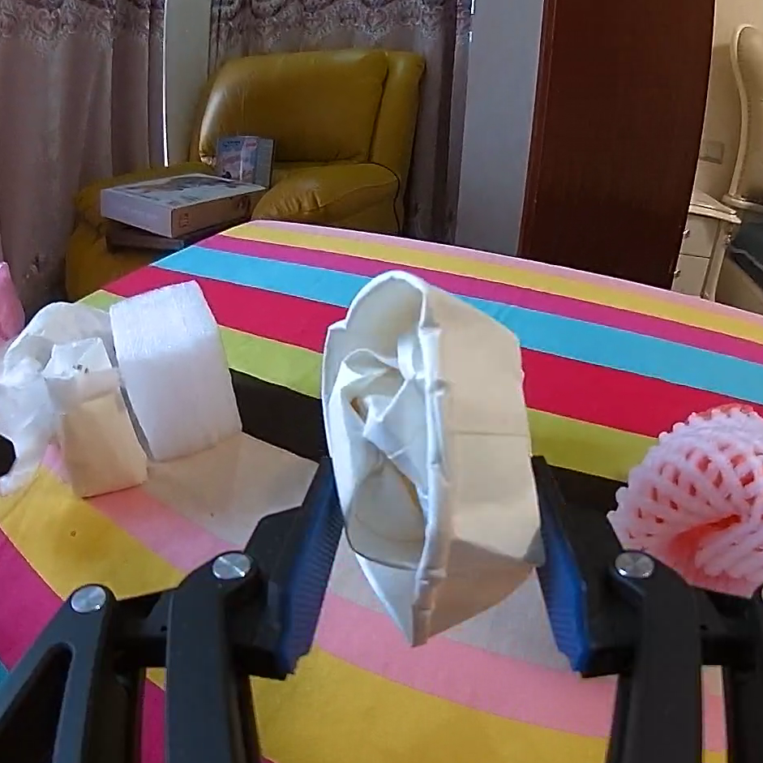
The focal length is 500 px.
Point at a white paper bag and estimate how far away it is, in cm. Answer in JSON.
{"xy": [425, 409], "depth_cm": 9.4}
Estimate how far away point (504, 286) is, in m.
0.423
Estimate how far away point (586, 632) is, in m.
0.065
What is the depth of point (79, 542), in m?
0.166
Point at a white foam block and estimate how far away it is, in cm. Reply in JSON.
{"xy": [173, 362], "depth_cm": 19.9}
